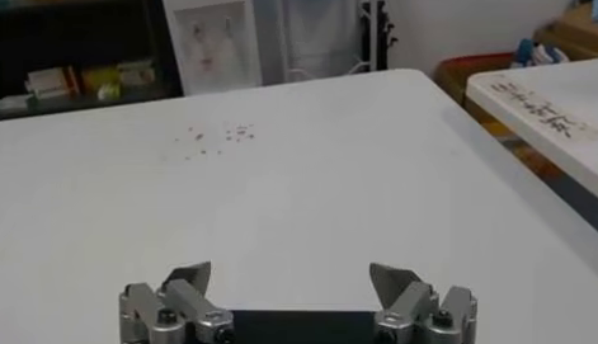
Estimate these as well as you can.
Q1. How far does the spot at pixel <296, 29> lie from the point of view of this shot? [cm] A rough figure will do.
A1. 183 cm.

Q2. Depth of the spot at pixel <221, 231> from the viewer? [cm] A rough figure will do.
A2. 38 cm.

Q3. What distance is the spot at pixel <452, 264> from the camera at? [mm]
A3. 324 mm.

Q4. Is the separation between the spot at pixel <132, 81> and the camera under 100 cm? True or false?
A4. False.

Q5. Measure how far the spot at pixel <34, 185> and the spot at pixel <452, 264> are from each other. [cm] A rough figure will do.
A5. 45 cm.

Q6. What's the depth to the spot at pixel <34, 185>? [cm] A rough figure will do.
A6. 47 cm.

